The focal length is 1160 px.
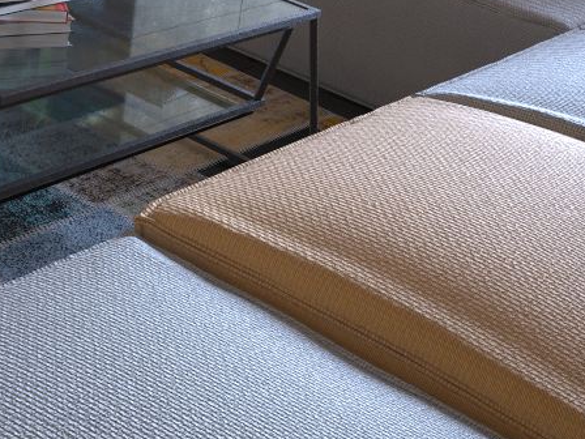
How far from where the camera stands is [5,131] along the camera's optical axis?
1.95 metres

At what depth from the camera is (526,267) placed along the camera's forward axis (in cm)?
137

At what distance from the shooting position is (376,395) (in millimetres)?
1183

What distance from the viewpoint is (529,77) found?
201 cm

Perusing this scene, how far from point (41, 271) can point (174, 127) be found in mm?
725

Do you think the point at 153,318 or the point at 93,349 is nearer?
the point at 93,349

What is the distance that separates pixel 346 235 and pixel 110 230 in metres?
0.80

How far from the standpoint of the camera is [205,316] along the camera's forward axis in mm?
1250

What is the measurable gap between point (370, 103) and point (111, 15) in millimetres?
1011

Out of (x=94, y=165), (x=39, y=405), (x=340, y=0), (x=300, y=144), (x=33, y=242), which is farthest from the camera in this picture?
(x=340, y=0)

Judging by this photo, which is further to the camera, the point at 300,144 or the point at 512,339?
the point at 300,144

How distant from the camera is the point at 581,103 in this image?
1.89 metres

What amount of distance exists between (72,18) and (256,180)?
0.44 metres

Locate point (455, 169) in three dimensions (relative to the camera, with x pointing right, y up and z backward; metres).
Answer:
(0.22, 0.07, -1.58)

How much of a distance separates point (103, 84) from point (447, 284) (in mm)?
1071

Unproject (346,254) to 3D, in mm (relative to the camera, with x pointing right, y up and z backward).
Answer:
(64, -40, -1373)

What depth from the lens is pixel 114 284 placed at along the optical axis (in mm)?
1288

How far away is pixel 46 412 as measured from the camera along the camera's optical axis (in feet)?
3.40

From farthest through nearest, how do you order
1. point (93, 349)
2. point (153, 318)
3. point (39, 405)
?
point (153, 318)
point (93, 349)
point (39, 405)

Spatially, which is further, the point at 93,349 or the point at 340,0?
the point at 340,0

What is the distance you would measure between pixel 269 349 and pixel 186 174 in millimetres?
1161

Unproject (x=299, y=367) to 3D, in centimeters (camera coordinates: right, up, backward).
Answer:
(1, -15, -119)

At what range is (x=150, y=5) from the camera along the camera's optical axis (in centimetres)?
200
